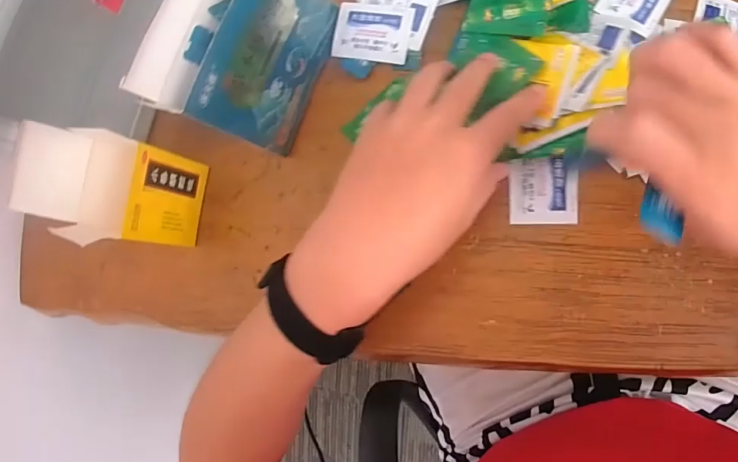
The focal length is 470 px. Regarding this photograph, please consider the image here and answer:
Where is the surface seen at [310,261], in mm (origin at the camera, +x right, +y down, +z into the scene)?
(-34, 17, 271)

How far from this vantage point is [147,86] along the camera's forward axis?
29.2 centimetres

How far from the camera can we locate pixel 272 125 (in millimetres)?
376

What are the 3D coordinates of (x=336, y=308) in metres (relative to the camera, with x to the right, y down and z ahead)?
(-0.019, 0.044, 0.267)

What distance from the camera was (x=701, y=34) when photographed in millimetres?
162

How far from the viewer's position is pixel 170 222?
0.403 m

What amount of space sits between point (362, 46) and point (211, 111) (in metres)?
0.144

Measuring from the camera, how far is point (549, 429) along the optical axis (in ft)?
1.477

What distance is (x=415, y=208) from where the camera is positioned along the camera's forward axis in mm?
261

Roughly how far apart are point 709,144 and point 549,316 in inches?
7.57

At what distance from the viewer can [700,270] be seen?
280mm

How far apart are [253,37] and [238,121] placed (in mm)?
63

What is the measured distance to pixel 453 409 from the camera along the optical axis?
536mm

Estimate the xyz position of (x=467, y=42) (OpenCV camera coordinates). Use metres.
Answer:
(0.072, -0.149, 0.346)

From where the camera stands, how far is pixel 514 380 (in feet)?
1.649
